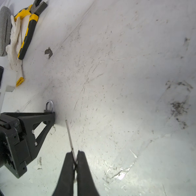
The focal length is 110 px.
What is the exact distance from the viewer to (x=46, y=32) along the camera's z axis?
0.249m

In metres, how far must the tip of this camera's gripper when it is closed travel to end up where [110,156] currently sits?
0.095

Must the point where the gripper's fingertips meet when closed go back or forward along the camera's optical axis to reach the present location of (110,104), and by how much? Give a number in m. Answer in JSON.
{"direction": "forward", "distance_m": 0.082}

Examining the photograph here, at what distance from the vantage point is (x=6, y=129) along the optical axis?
12.5 centimetres

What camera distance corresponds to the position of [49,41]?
0.795 feet

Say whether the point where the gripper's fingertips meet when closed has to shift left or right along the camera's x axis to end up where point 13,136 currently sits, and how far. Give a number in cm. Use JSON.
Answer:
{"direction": "left", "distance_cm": 8.6}

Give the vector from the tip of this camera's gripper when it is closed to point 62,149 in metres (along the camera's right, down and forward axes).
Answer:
(-0.050, 0.050, 0.122)

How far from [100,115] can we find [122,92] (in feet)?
0.156

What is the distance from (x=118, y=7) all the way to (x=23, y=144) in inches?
9.25

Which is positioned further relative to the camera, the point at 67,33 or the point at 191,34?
the point at 67,33

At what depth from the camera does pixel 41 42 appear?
25.5 cm

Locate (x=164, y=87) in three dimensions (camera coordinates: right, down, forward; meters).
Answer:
(0.075, -0.011, 0.148)

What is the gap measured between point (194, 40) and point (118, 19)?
0.094 meters

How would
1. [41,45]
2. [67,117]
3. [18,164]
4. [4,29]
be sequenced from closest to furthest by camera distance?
[18,164]
[67,117]
[41,45]
[4,29]

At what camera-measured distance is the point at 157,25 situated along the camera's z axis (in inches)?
5.99

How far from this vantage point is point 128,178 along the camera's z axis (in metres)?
0.162

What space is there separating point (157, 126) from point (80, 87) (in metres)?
0.122

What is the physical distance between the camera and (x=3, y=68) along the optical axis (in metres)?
0.127

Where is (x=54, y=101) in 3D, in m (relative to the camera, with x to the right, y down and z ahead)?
(-0.097, 0.008, 0.230)

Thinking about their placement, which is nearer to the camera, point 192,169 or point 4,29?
point 192,169

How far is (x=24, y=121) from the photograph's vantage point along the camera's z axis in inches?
5.64

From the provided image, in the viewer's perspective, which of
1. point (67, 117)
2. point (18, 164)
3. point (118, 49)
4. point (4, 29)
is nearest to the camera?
point (18, 164)

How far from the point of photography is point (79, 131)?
0.199 meters

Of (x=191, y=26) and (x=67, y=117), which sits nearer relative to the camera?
(x=191, y=26)

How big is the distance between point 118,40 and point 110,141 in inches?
5.55

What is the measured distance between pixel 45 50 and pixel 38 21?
0.090 meters

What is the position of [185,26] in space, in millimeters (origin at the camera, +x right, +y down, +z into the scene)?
(93, -74, 141)
